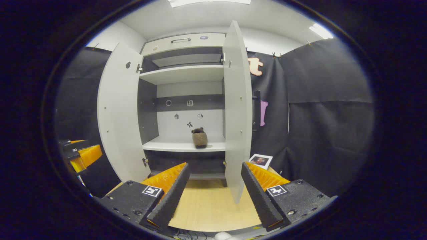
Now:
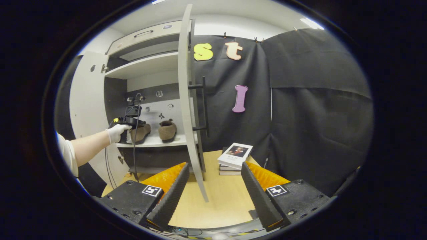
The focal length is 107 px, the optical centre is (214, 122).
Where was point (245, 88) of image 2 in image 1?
[266, 103]
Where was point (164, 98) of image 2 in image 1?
[194, 108]
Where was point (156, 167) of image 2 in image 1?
hidden
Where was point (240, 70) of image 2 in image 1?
[261, 85]
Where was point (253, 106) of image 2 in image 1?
[272, 120]
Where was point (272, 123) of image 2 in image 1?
[288, 137]
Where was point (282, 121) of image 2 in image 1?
[298, 134]
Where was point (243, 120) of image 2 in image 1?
[263, 133]
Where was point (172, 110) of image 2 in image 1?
[201, 119]
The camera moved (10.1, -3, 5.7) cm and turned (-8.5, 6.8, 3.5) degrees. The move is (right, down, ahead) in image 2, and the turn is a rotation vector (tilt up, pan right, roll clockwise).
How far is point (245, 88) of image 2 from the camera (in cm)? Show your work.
In image 1: (266, 103)
Lens distortion: too large to triangulate
Depth by eye: about 98.5 cm
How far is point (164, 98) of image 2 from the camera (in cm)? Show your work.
In image 1: (194, 108)
Lens distortion: too large to triangulate
Depth by eye: about 65.4 cm
